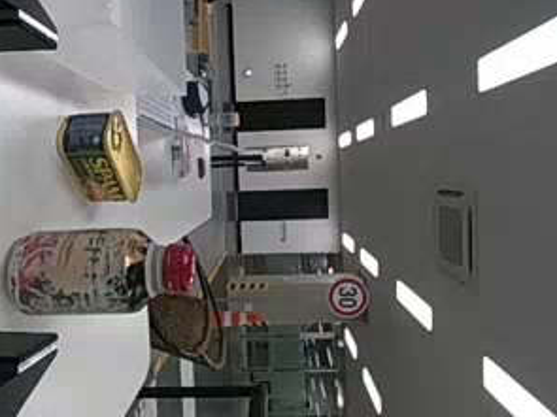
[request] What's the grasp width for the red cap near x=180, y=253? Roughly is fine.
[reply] Roughly 2 cm.
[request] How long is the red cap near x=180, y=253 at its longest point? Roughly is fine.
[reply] Around 4 cm long.
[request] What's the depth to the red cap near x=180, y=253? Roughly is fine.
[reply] Its depth is about 31 cm.
